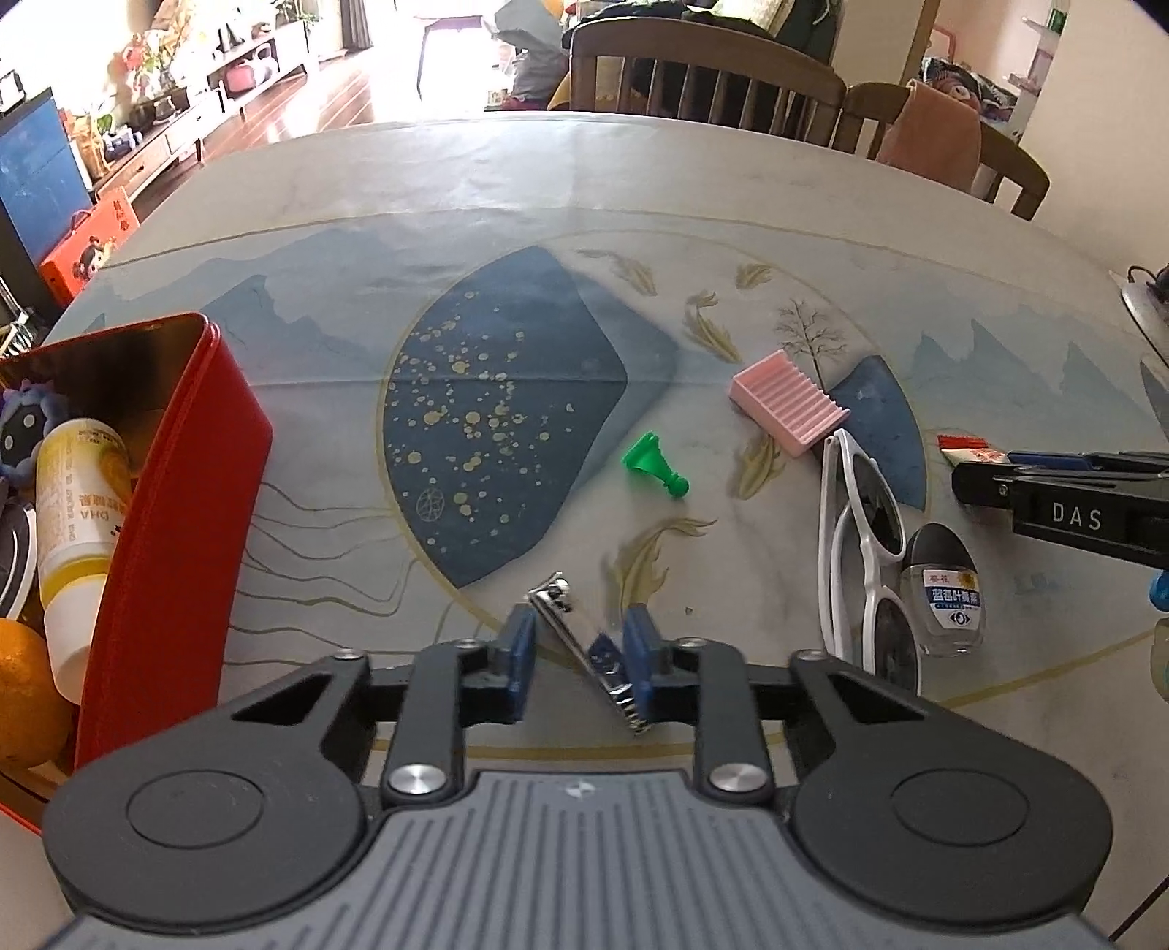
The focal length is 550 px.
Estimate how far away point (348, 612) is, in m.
0.169
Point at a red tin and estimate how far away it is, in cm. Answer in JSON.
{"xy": [183, 527], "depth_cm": 13.9}
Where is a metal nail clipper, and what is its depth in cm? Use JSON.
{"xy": [592, 651], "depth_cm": 15.9}
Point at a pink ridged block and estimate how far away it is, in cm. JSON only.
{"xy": [790, 399], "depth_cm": 21.9}
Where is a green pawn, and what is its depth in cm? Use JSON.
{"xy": [655, 465], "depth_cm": 19.6}
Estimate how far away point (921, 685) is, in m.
0.161
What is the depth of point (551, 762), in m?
0.148
